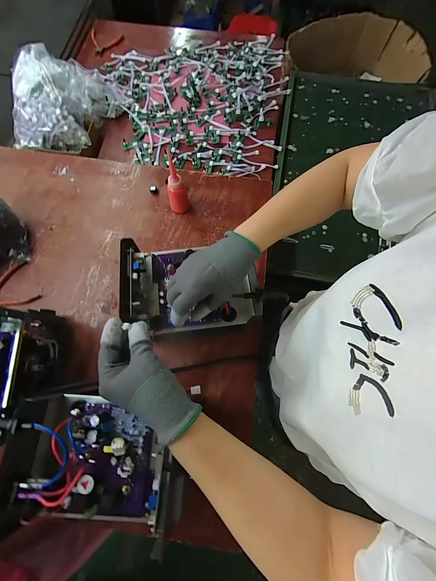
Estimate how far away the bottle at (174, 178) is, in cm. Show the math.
Edge pixels: (167, 147), (182, 214)
Real size ≈ 15.8 cm
Size in pixels = √((182 − 167)² + (214 − 147)²) = 69 px
Focal length ≈ 230 px
Distance from the camera = focal length × real size ÷ size in pixels = 230 × 15.8 ÷ 69 = 52.7 cm
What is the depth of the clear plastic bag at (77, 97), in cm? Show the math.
Edge pixels: (12, 99), (129, 100)
Real size ≈ 36.6 cm
Size in pixels = √((129 − 12)² + (100 − 99)²) = 117 px
Distance from the camera = focal length × real size ÷ size in pixels = 230 × 36.6 ÷ 117 = 71.9 cm
